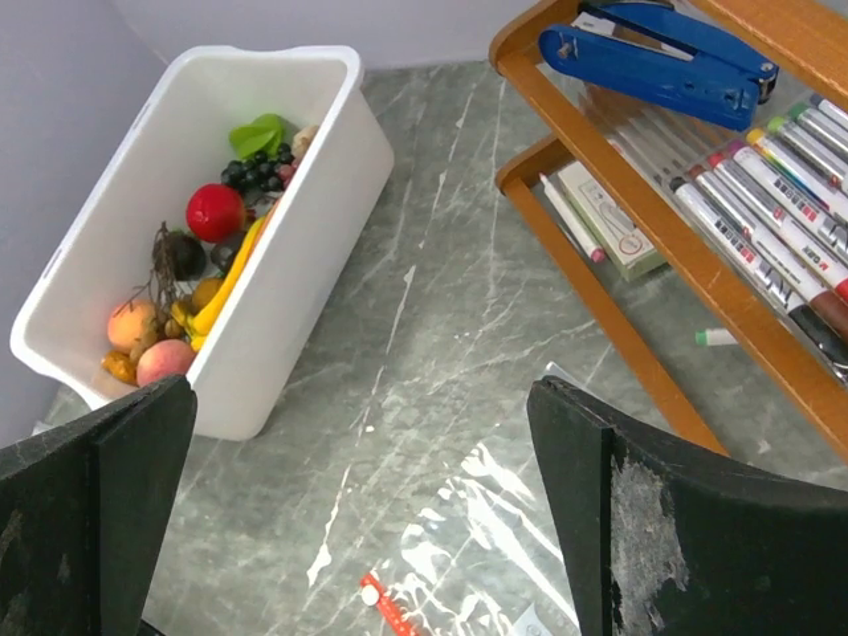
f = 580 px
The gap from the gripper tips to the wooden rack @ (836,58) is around 19.9 centimeters.
